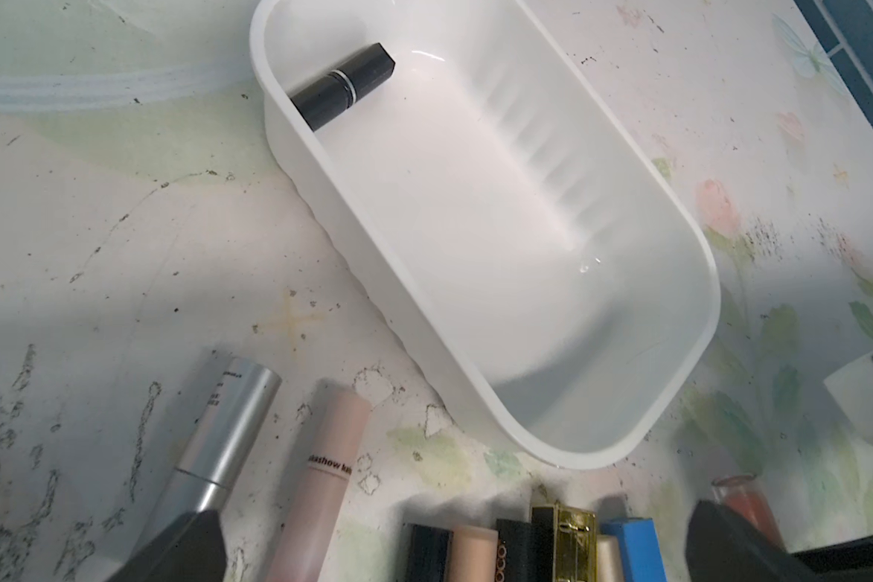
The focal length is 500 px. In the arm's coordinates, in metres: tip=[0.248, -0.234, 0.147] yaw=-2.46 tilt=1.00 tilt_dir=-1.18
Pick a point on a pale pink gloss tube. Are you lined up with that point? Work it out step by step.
Pale pink gloss tube: pixel (308, 528)
Going straight down, the gripper lands at: (322, 512)
Gap right in the picture ≈ -0.004 m
Gap up in the picture ≈ -0.005 m
Picture right, in the arm's axes = (cos(yaw), sin(yaw)) = (cos(-2.46), sin(-2.46)) = (-0.777, -0.630)
Picture up, in the arm's axes = (-sin(yaw), cos(yaw)) = (0.630, -0.777)
Move = gap right * picture right + gap up * picture up = -0.004 * (-0.777, -0.630) + (-0.005) * (0.630, -0.777) = (0.000, 0.006) m
New position = tip + move = (0.248, -0.234) + (0.000, 0.006) = (0.248, -0.228) m
Distance to move = sqrt(0.000^2 + 0.006^2) = 0.006 m
Lined up (within 0.02 m)? 0.006 < 0.02, so yes
